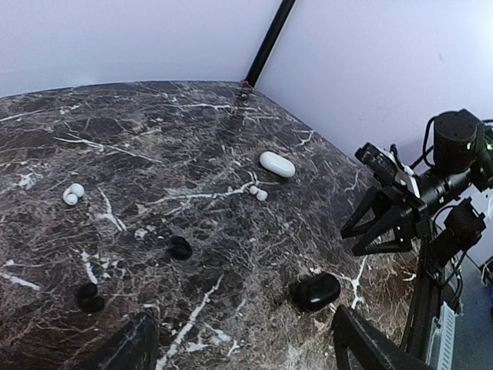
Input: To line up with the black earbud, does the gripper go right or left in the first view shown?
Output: left
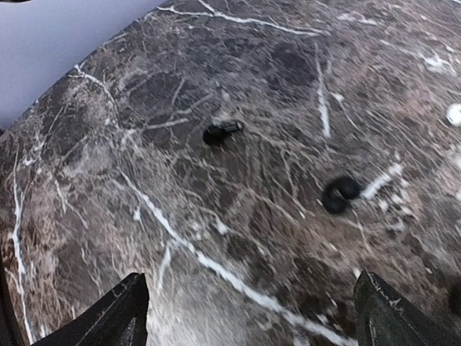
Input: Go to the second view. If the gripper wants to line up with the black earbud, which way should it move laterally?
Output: right
